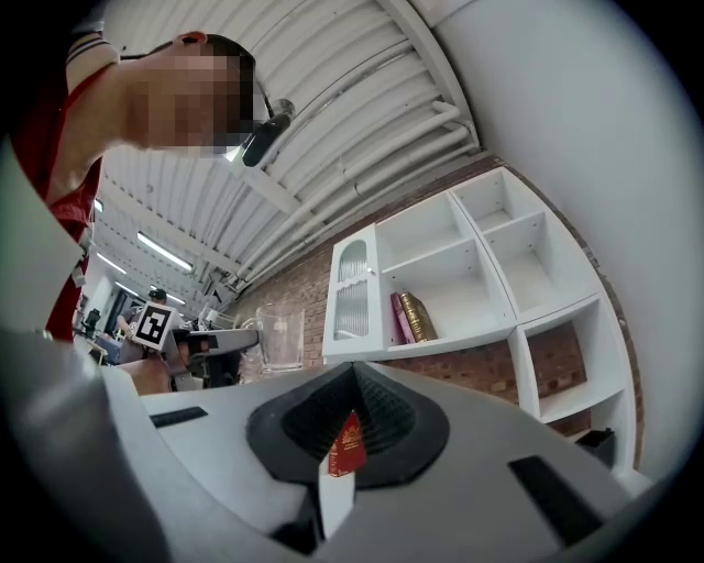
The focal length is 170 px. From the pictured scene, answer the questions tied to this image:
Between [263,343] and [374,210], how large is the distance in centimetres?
154.0

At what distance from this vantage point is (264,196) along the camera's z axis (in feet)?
4.897

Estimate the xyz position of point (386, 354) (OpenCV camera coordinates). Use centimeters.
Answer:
(12.5, 27.7, 57.9)

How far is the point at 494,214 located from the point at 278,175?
6.333 feet

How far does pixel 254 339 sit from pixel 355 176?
1.364 meters

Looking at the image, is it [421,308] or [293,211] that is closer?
[421,308]

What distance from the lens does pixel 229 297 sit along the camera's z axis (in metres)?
3.179

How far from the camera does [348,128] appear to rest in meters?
1.162

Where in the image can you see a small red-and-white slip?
[342, 448]

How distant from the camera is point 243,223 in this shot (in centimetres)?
207.9

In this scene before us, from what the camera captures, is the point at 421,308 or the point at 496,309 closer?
the point at 496,309

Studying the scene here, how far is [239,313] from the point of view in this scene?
293.6 centimetres

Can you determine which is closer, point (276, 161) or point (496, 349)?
point (496, 349)

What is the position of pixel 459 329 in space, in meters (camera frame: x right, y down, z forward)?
(0.444, 0.207, 0.611)

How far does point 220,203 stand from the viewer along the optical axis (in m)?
1.753

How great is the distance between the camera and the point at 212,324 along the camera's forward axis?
2.130m

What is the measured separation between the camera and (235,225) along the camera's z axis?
2.104 metres

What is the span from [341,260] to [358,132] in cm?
123.8
